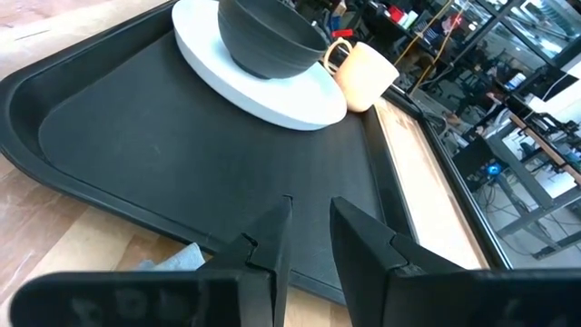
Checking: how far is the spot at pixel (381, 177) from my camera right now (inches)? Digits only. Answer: 15.4
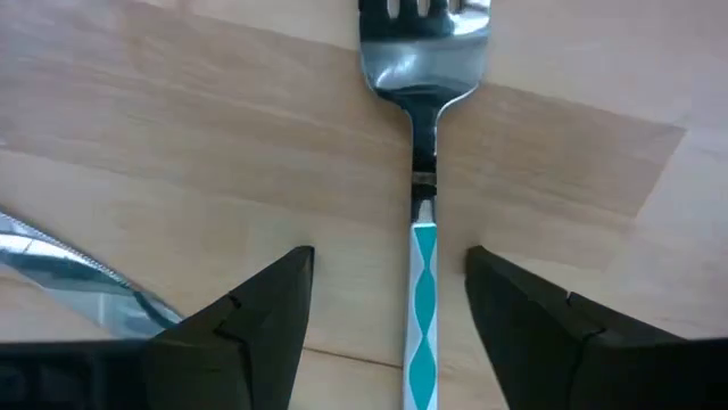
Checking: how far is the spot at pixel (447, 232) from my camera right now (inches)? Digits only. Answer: 4.1
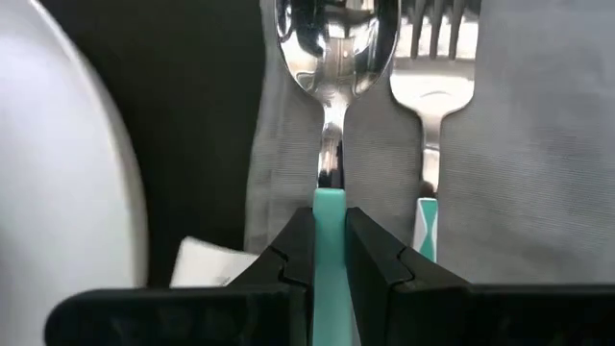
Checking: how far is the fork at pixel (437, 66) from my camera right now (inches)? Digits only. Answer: 4.4
